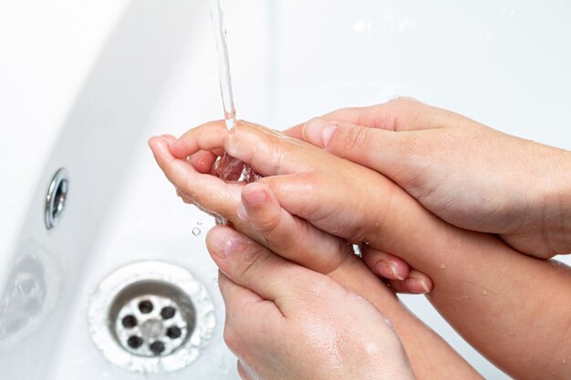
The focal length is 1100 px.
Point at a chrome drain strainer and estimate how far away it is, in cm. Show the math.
Position in the image: (151, 317)
Endpoints: (88, 315), (214, 320)
Apparent size = √((214 - 88)² + (320 - 315)²) = 126 px
Real size ≈ 6.8 cm
Distance from the camera = focal length × real size / apparent size = 1100 × 6.8 / 126 = 59.4 cm
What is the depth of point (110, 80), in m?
0.553
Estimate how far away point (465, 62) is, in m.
0.682
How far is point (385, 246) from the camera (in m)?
0.548
